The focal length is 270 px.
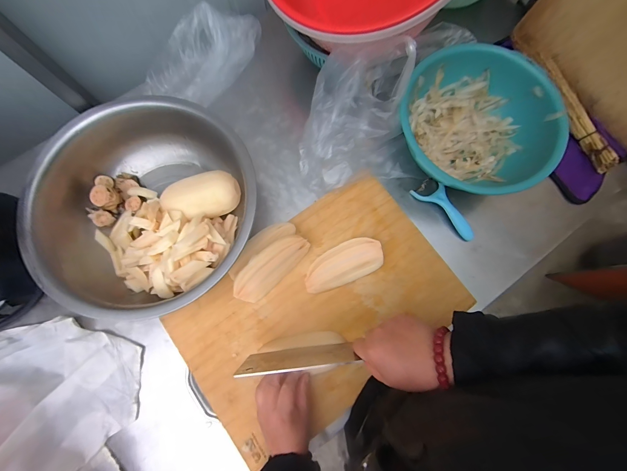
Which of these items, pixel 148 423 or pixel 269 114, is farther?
pixel 269 114

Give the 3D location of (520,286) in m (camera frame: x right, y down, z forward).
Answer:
(0.947, 0.233, 1.247)

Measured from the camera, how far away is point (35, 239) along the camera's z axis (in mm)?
426

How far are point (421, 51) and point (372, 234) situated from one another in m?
0.350

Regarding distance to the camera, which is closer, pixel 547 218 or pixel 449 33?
pixel 449 33

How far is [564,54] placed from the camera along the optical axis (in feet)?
1.892

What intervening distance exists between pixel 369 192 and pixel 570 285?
1.280 meters

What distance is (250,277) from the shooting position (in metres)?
0.453

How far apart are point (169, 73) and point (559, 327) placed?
783 mm

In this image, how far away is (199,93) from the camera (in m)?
0.575

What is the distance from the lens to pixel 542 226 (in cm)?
54.2

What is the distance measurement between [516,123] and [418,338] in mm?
495

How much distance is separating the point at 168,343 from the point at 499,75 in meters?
0.804

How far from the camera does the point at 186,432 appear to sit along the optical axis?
0.477 metres

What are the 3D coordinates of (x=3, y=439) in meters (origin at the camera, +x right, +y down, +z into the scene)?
(-0.477, 0.313, 0.419)

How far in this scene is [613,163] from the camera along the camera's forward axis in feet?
1.750

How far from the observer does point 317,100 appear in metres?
0.456

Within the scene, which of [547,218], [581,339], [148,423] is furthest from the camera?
[547,218]

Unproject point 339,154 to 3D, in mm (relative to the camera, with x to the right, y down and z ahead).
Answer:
(46, -144, 484)

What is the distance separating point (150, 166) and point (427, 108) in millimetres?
572

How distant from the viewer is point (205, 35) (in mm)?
588

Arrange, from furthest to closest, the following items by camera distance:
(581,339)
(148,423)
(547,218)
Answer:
(547,218)
(148,423)
(581,339)

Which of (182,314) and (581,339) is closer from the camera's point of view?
(581,339)
